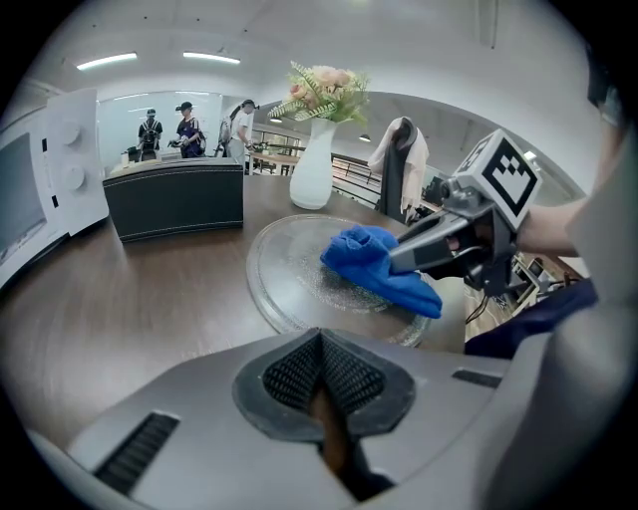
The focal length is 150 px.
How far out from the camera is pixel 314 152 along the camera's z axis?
291mm

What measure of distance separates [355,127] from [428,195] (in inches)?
139.14

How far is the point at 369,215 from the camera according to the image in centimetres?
44.3

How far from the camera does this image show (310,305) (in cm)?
14.0

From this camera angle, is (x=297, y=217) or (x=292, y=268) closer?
(x=292, y=268)

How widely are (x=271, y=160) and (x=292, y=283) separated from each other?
2381 mm

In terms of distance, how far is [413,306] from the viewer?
13.7cm

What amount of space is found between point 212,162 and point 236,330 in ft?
0.71

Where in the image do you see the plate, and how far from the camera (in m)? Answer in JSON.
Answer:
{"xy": [285, 283], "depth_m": 0.154}

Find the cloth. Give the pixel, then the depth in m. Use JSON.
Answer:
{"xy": [374, 264], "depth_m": 0.150}

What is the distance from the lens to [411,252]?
0.453 ft

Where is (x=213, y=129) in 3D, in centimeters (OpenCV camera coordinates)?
(-268.2, -322.2, 272.5)

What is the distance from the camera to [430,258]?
0.421 feet

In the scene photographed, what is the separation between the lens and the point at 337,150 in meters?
4.75

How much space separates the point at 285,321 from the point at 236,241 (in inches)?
5.45

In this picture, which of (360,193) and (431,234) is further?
(360,193)

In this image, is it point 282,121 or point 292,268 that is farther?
point 282,121

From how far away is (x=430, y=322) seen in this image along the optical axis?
0.500ft

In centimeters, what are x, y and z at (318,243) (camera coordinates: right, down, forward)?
(0.1, -1.7, 22.6)
